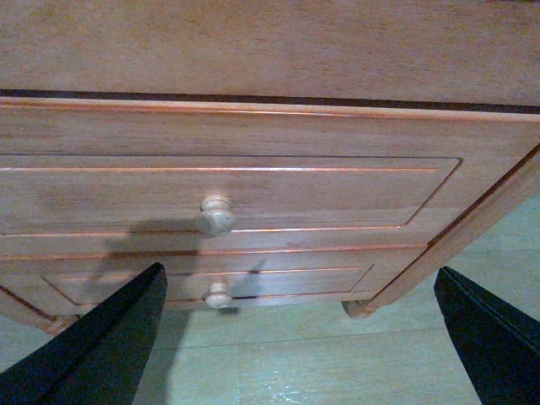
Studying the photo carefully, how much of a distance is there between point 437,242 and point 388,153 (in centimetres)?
13.6

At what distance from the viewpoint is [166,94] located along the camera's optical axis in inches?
5.62

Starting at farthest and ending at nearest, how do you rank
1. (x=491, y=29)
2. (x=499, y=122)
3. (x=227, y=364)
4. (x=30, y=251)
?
(x=227, y=364)
(x=30, y=251)
(x=499, y=122)
(x=491, y=29)

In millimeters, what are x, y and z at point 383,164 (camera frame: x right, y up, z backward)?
(63, 23, -186)

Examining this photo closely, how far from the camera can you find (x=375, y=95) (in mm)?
152

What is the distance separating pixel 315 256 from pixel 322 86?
16.2cm

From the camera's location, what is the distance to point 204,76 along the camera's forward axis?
0.136m

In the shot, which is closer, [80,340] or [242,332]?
[80,340]

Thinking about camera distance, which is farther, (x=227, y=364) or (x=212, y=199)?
(x=227, y=364)

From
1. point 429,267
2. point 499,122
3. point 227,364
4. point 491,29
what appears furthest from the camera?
point 227,364

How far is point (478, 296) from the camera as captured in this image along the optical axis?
8.3cm

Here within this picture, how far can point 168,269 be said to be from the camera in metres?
0.271

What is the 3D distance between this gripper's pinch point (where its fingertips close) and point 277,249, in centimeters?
16.0

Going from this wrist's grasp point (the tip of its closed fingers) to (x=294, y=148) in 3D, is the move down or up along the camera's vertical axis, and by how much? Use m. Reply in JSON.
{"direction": "up", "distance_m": 0.051}

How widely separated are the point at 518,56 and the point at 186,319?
1.526 feet

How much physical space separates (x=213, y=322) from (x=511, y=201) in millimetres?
392

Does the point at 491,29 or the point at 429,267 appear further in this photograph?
the point at 429,267

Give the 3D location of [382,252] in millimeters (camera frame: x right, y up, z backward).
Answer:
(96, -38, -285)

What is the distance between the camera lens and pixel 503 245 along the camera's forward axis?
61.2cm

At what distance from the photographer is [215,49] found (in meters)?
0.128

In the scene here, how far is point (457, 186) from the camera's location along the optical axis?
0.211 m

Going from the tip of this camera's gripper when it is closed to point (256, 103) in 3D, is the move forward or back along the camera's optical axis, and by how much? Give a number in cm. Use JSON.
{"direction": "forward", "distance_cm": 4.6}

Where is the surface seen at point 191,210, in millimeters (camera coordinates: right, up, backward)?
(-47, -2, -205)

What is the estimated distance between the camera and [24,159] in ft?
0.517

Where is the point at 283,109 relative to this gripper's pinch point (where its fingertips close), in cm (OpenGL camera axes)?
(-0.3, 6.5, -4.7)

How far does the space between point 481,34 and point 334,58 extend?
0.059 metres

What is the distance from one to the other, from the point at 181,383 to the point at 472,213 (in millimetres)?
395
